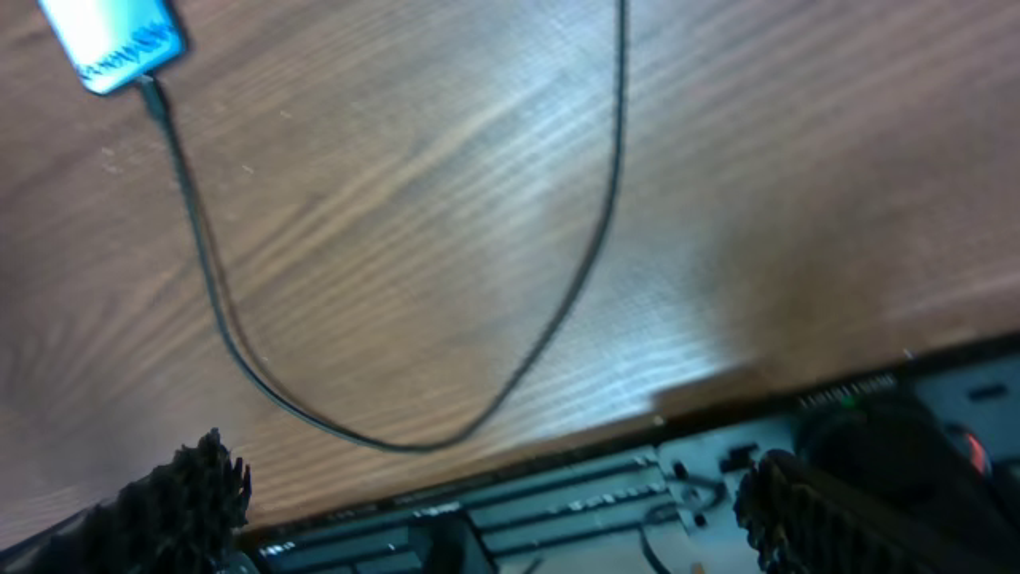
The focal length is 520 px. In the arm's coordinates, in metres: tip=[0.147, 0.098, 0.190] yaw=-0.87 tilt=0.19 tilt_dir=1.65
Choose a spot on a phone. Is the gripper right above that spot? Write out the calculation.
Phone: pixel (121, 37)
Going straight down, the gripper lands at: (566, 235)
Gap right in the picture ≈ -0.254 m
Gap up in the picture ≈ 0.106 m
Picture right, in the arm's axes = (cos(yaw), sin(yaw)) = (cos(-0.87), sin(-0.87)) = (0.645, -0.764)
Picture up, in the arm's axes = (-sin(yaw), cos(yaw)) = (0.764, 0.645)
Move = gap right × picture right + gap up × picture up = -0.254 × (0.645, -0.764) + 0.106 × (0.764, 0.645) = (-0.083, 0.262) m
Target = tip + move = (0.147, 0.098) + (-0.083, 0.262) = (0.064, 0.360) m
Distance to move = √((-0.083)² + 0.262²) = 0.275 m
Lined up (within 0.02 m)? 0.275 ≥ 0.02, so no
